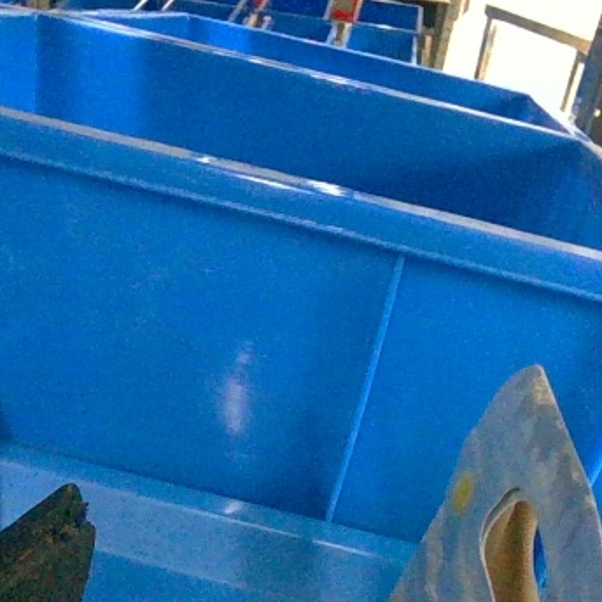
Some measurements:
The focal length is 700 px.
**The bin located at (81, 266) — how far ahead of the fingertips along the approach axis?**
174 millimeters

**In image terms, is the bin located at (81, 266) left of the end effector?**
yes

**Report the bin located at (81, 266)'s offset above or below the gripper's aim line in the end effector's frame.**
down: 37 millimeters

